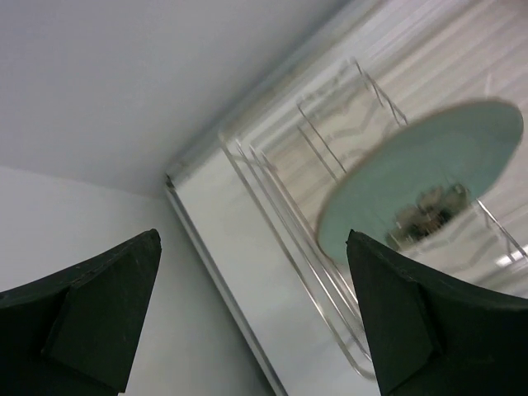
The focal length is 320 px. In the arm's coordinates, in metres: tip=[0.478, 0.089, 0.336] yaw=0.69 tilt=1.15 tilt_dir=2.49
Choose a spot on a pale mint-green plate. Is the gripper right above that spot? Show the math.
Pale mint-green plate: at (470, 135)
Going straight down, the gripper lands at: (368, 258)
Error right in the picture ≈ 0.111 m
Error up in the picture ≈ 0.085 m
Picture right, in the arm's axes = (cos(yaw), sin(yaw)) = (cos(0.69), sin(0.69)) = (0.771, 0.637)
Picture up, in the arm's axes = (-sin(yaw), cos(yaw)) = (-0.637, 0.771)
Move = error right * picture right + error up * picture up = 0.111 * (0.771, 0.637) + 0.085 * (-0.637, 0.771) = (0.031, 0.136) m
Goal = tip + move = (0.478, 0.089) + (0.031, 0.136) = (0.509, 0.225) m
Length of the move = sqrt(0.031^2 + 0.136^2) = 0.139 m
Lined up (within 0.02 m)? 0.139 >= 0.02, so no
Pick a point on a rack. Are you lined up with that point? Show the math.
Rack: at (289, 164)
Going straight down, the gripper lands at: (368, 258)
Error right in the picture ≈ -0.093 m
Error up in the picture ≈ 0.132 m
Picture right, in the arm's axes = (cos(yaw), sin(yaw)) = (cos(0.69), sin(0.69)) = (0.771, 0.637)
Picture up, in the arm's axes = (-sin(yaw), cos(yaw)) = (-0.637, 0.771)
Move = error right * picture right + error up * picture up = -0.093 * (0.771, 0.637) + 0.132 * (-0.637, 0.771) = (-0.156, 0.043) m
Goal = tip + move = (0.478, 0.089) + (-0.156, 0.043) = (0.322, 0.132) m
Length of the move = sqrt((-0.156)^2 + 0.043^2) = 0.162 m
Lined up (within 0.02 m)? 0.162 >= 0.02, so no
